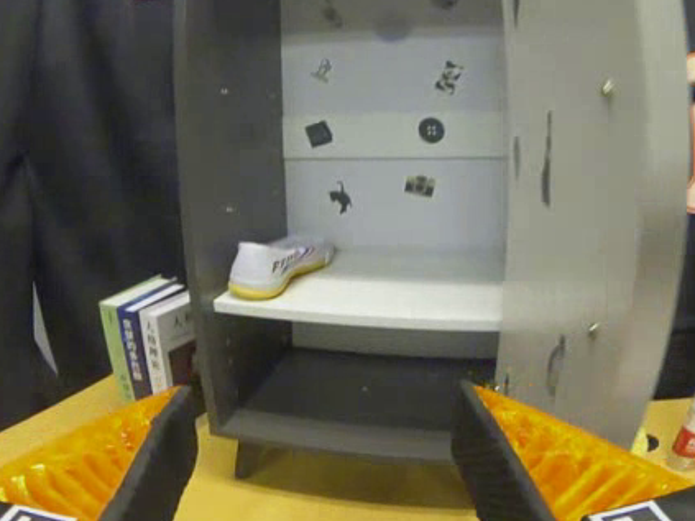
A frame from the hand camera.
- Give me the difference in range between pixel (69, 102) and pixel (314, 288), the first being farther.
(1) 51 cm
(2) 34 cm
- 2
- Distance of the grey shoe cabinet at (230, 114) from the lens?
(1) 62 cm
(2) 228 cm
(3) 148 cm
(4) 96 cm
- 1
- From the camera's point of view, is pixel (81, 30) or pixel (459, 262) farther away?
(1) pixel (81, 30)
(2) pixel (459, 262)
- 1
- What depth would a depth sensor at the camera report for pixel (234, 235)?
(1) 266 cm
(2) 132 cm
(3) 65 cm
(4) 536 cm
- 3
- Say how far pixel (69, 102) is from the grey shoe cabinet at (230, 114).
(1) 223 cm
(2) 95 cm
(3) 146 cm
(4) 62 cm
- 4
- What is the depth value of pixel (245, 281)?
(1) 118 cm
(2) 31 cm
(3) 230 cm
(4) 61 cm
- 4
